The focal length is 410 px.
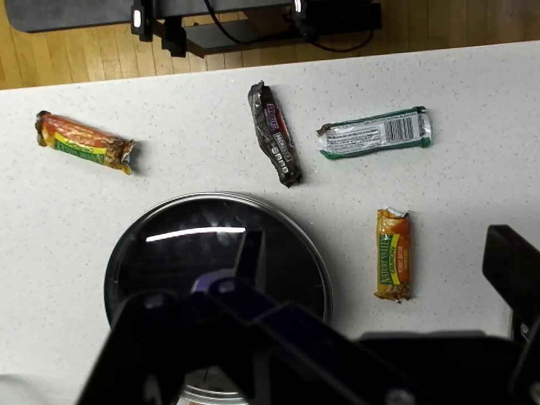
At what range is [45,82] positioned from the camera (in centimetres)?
143.7

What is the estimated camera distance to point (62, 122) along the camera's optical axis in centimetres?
51.8

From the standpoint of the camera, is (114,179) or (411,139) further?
(114,179)

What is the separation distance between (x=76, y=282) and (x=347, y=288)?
1.234 ft

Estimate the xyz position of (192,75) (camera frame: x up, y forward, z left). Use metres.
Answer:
(0.155, 0.505, 0.093)

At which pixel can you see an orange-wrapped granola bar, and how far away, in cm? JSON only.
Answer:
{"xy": [82, 141], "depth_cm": 51.5}

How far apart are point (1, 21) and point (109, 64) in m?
0.38

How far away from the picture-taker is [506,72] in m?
0.45

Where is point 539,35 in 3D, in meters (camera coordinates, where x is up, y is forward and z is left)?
(0.504, 1.178, -0.811)

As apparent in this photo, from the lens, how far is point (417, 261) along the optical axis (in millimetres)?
520

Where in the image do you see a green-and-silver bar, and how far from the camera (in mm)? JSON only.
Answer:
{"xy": [376, 134], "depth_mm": 465}

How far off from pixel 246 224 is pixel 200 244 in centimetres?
6.5

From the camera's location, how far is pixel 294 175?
48.5 centimetres

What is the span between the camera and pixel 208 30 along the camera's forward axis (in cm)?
125.5

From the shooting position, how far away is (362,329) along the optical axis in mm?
553

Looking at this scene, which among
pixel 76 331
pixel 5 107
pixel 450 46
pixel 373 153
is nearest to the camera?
pixel 373 153

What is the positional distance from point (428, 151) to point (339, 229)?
146 millimetres

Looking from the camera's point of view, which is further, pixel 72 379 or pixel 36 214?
pixel 72 379

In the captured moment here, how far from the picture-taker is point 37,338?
62.3 centimetres
